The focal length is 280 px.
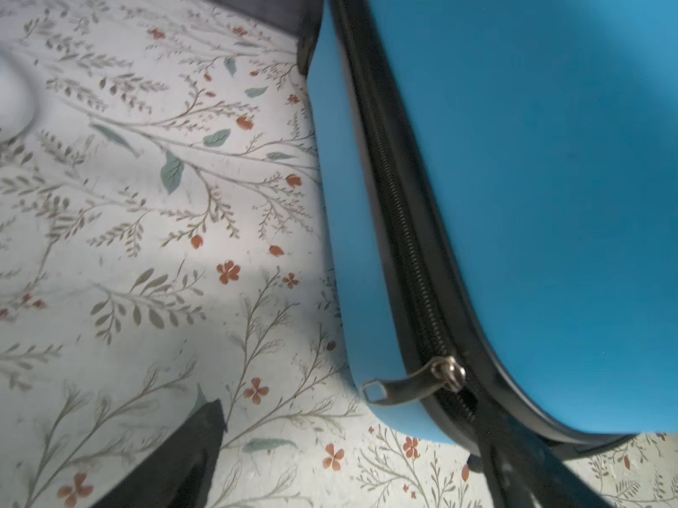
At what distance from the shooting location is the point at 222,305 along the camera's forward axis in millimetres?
198

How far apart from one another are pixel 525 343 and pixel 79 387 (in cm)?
21.1

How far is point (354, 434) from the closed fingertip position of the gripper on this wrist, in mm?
115

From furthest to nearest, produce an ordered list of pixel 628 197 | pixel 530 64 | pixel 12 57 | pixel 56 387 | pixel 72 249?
pixel 12 57 > pixel 72 249 > pixel 56 387 > pixel 530 64 > pixel 628 197

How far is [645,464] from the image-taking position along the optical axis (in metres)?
0.27

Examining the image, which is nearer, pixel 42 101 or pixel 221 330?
pixel 221 330

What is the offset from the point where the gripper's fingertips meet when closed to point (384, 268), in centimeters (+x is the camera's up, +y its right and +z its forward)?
(4.4, 1.9, 4.1)

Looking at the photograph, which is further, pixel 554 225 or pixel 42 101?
pixel 42 101

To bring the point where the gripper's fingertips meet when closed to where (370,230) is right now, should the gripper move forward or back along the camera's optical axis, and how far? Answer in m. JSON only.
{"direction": "forward", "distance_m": 0.062}

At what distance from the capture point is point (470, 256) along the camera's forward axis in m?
0.11

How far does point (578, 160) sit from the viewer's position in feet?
0.25

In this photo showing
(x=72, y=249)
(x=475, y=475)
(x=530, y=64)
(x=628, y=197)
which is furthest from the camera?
(x=475, y=475)

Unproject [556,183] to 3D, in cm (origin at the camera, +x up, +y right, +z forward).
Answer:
(1.9, 6.4, 8.2)

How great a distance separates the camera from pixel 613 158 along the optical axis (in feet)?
0.23

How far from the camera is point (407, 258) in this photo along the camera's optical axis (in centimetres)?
12.1

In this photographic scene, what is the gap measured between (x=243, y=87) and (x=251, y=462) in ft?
1.03

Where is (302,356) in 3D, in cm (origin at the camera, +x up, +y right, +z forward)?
(-6.7, -2.5, 20.2)

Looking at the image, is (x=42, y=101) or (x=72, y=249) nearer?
(x=72, y=249)

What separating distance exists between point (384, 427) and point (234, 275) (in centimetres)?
14.6

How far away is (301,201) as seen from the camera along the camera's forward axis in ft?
0.86

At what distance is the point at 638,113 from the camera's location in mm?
67

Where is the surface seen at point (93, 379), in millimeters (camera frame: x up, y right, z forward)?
(-63, -132, 158)

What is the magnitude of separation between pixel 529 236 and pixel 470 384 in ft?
0.17

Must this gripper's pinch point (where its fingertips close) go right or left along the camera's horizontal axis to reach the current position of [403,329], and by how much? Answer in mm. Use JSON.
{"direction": "right", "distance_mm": 25}

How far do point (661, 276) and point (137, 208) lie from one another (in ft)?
0.87

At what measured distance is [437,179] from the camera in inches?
4.88

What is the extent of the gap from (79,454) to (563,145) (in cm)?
23.5
